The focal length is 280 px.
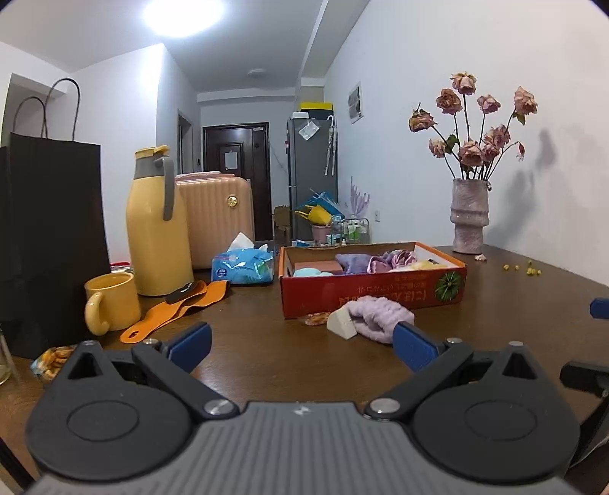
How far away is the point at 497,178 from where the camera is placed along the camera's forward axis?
33.44 inches

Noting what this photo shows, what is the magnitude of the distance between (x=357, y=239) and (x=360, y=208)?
39.7cm

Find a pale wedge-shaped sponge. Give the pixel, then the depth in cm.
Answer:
(341, 328), 37.4 cm

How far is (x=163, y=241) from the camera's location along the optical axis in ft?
1.69

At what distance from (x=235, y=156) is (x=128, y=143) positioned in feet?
7.82

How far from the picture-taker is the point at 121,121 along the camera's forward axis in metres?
2.27

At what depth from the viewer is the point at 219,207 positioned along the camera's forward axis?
66.3cm

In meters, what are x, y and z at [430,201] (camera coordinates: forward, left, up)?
(1.374, -0.667, 0.276)

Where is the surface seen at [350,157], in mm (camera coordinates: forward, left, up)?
(2648, -464, 953)

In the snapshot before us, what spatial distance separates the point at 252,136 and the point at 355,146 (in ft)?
8.71

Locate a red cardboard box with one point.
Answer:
(375, 293)

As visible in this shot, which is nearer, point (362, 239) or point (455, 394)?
point (455, 394)

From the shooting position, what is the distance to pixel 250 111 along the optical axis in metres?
4.41

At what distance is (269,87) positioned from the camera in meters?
4.05

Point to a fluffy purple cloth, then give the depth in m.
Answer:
(381, 316), 0.342 m

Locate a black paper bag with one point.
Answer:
[50,236]

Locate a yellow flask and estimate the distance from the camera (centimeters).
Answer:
(156, 229), 50.2 centimeters

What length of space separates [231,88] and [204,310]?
459.7 cm

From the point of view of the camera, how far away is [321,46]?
2483mm

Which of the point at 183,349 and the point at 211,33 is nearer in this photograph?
the point at 183,349

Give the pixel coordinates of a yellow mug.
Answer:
(110,307)

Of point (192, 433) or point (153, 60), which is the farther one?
point (153, 60)

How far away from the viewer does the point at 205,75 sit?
3318 mm
